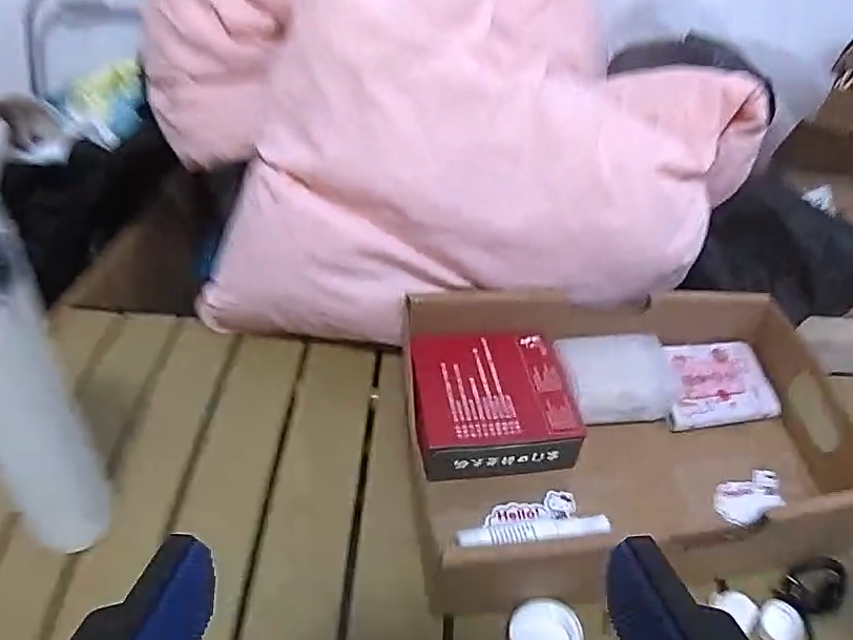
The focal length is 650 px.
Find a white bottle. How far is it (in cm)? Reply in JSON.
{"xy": [24, 389], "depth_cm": 28.1}
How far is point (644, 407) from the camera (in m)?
0.439
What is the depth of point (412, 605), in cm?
35.1
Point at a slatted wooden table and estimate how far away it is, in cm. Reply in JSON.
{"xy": [264, 462], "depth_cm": 42.3}
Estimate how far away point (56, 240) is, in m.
0.531
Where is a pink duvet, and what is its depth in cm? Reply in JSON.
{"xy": [412, 124], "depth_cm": 41.2}
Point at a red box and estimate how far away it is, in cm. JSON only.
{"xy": [491, 394], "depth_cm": 42.3}
